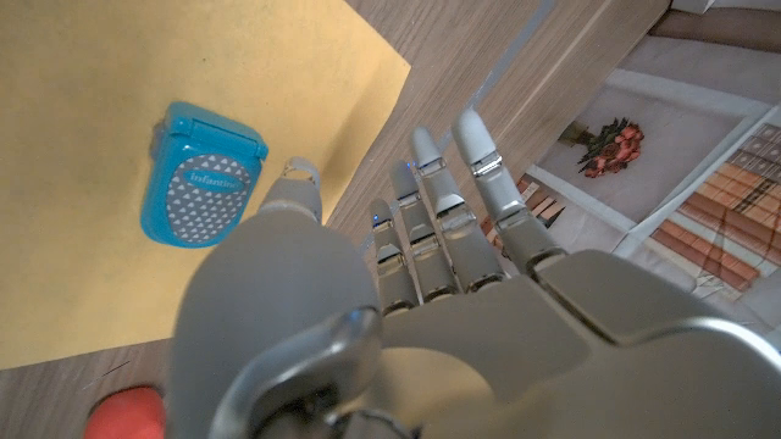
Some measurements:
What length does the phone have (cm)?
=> around 8.1 centimeters
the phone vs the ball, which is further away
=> I think the ball.
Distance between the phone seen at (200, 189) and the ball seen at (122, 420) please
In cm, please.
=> 23.1 centimeters
